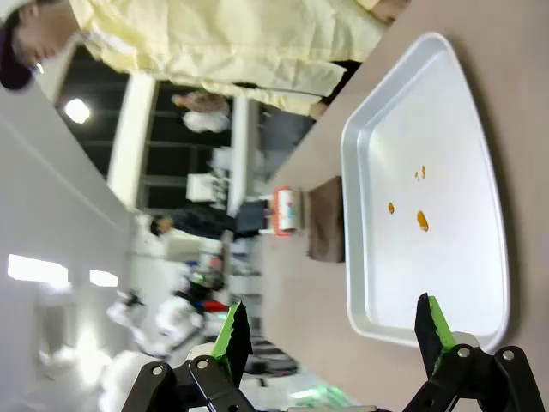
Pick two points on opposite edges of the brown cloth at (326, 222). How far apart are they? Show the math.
Real size ≈ 16.0 cm
Edge pixels: (326, 182), (326, 261)
Size in the image = 261 − 182 = 79 px
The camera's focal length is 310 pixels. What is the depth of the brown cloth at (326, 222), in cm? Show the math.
Distance = focal length × real size ÷ size in the image = 310 × 16.0 ÷ 79 = 62.8 cm
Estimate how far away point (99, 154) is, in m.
5.154
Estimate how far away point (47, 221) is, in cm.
238.7
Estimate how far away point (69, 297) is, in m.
2.809
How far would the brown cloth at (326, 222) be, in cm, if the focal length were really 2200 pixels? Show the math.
Distance = focal length × real size ÷ size in the image = 2200 × 16.0 ÷ 79 = 445.6 cm
